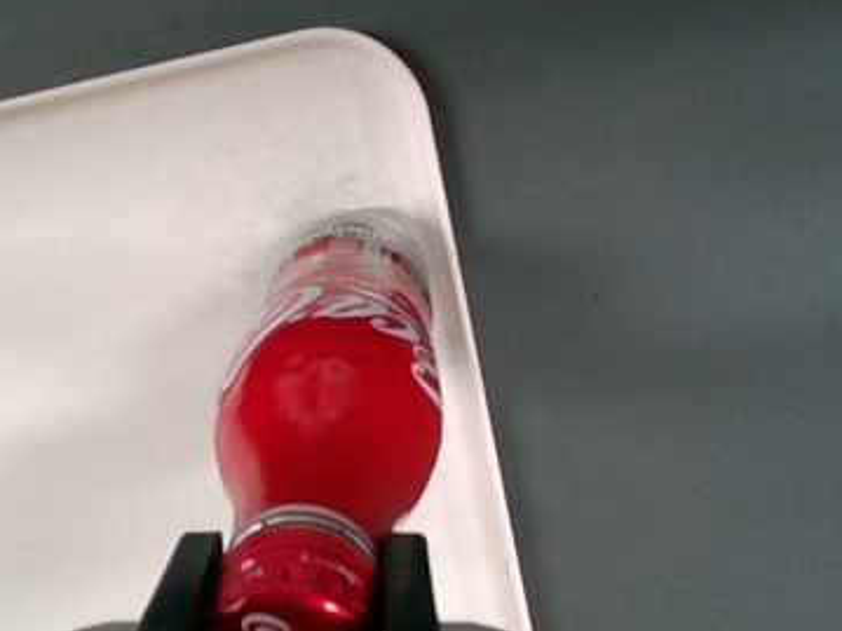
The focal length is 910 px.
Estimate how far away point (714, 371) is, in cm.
31.2
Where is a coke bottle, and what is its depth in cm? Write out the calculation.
Position in the image: (324, 439)
Edges: (213, 443), (416, 503)
Size in the image = sqrt((416 - 213)^2 + (503 - 443)^2) = 212 px
Real size ≈ 4.4 cm
Depth = focal length * real size / size in the image = 910 * 4.4 / 212 = 18.9 cm
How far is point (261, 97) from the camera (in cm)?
30.0
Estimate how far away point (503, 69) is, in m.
0.295
